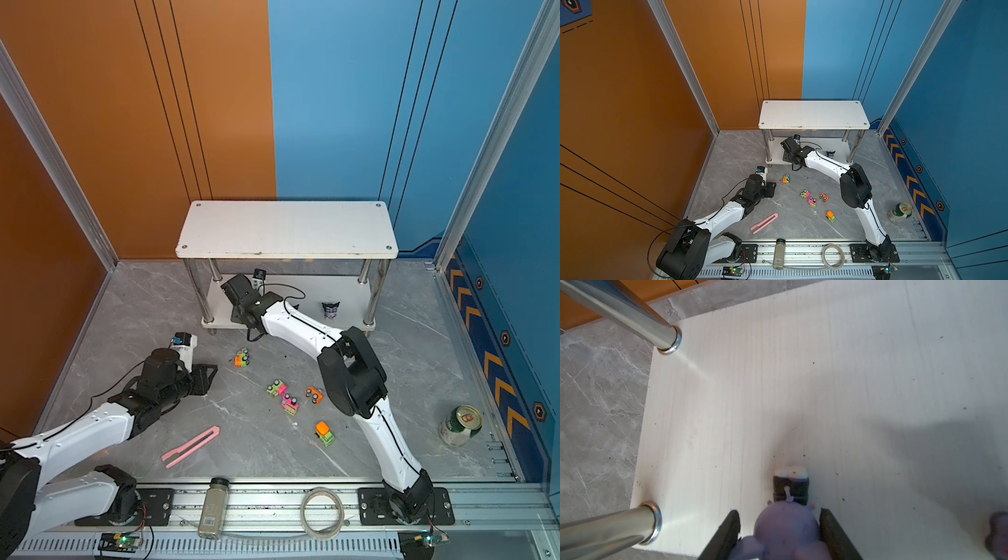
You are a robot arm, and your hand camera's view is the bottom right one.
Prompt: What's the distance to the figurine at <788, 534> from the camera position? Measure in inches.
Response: 3.2in

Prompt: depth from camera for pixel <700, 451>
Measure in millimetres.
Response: 143mm

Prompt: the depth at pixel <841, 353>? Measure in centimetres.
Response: 13.0cm

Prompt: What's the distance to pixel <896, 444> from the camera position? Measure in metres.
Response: 0.110m

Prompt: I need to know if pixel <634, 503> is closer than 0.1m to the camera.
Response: nope

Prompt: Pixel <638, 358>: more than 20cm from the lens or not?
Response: yep

